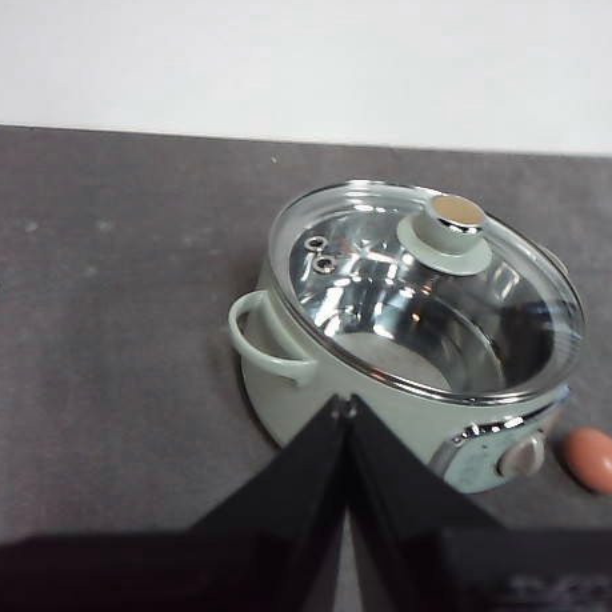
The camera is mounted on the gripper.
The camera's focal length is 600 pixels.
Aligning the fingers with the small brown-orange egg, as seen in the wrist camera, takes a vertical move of 22.6 cm down.
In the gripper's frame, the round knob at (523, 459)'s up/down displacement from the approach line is 16.7 cm down.
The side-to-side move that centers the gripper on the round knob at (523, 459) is 11.6 cm to the right.
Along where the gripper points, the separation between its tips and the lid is 39.2 cm.
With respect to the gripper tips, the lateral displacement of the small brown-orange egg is 20.3 cm to the right.
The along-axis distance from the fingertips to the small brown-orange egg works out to 29.1 cm.
